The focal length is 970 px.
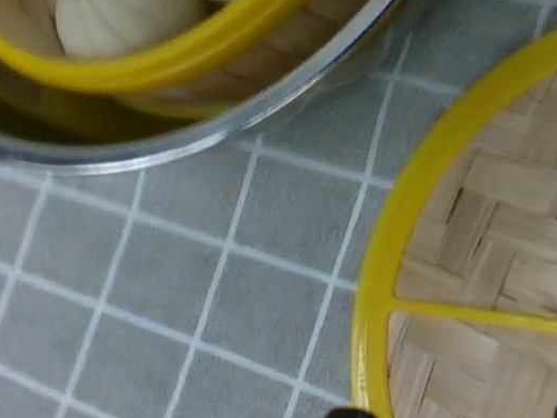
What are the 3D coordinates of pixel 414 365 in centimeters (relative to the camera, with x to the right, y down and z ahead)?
(4.4, 5.1, 31.2)

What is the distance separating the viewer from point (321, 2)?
311 mm

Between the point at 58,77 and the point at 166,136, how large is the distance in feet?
0.18

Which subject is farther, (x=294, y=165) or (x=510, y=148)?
(x=294, y=165)

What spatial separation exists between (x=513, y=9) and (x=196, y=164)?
0.14 meters

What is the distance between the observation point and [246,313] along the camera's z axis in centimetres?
38.0

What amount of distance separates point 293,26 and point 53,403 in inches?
7.85

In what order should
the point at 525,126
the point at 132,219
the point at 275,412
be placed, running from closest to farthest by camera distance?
the point at 525,126, the point at 275,412, the point at 132,219

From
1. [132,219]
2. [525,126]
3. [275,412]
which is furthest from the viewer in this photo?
[132,219]

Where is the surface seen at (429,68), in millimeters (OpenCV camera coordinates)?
(55, -52, 356)

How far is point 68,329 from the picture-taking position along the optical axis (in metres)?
0.42

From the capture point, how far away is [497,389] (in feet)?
0.95

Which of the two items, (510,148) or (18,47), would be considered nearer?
(510,148)

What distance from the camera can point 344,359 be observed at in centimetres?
35.2

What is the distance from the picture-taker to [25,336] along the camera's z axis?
0.44 m

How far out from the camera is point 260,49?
32.1 cm

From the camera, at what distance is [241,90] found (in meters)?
0.34

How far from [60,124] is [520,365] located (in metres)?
0.19

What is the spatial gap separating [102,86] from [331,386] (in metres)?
0.13

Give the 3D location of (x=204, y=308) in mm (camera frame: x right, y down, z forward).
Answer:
(-29, 39, 392)

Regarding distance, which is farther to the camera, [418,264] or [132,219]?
[132,219]

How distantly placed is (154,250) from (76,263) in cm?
4.1

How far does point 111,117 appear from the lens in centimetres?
37.6
